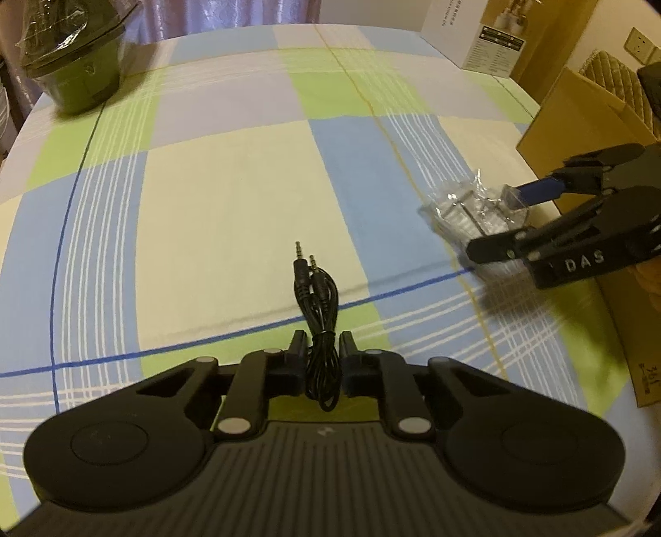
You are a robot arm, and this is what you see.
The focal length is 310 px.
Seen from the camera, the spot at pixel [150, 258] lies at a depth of 177 mm.
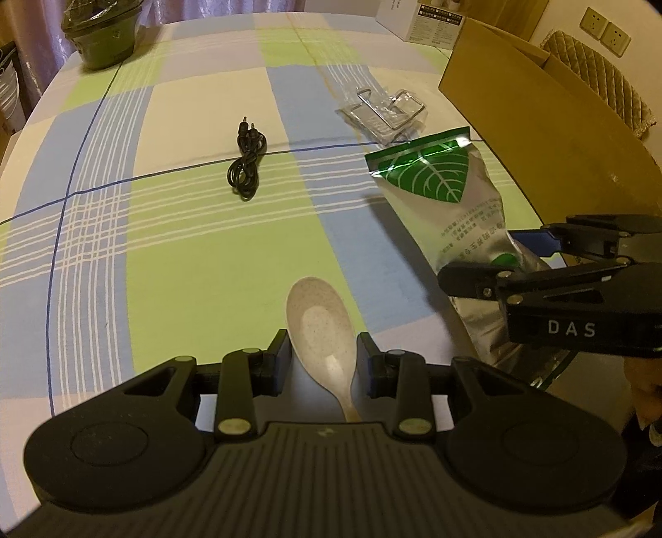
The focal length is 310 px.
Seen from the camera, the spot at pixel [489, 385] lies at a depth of 80 mm.
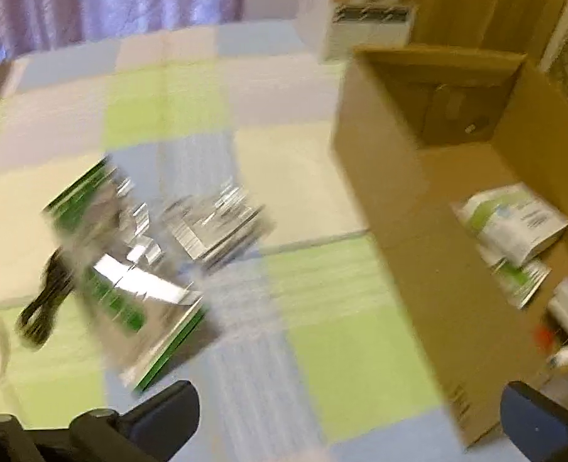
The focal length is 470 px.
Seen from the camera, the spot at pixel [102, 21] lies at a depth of 1383 mm.
